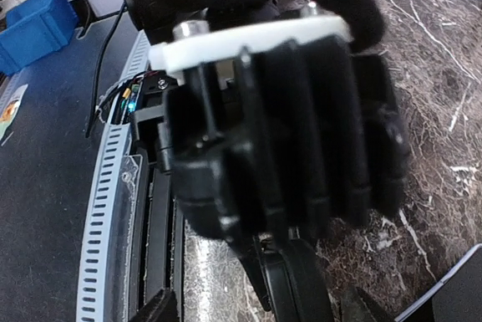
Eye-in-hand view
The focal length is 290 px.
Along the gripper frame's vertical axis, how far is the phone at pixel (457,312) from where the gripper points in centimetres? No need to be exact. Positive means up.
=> -12
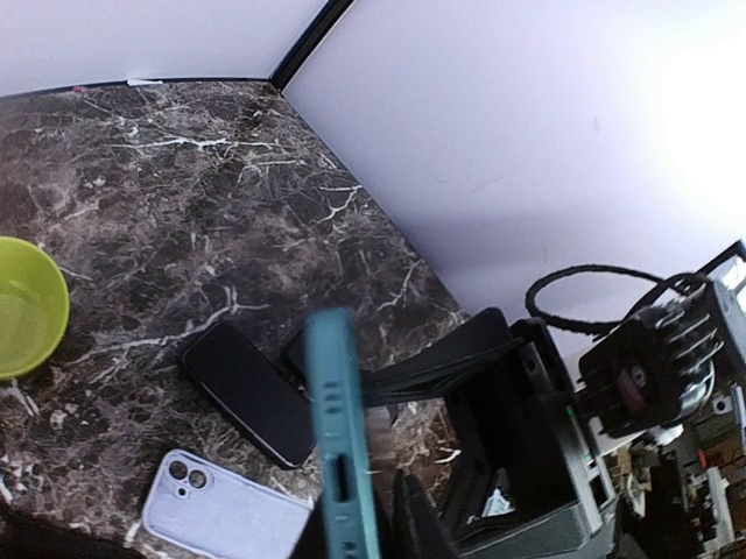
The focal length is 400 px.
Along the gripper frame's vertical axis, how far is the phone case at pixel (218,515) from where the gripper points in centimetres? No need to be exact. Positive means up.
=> -20
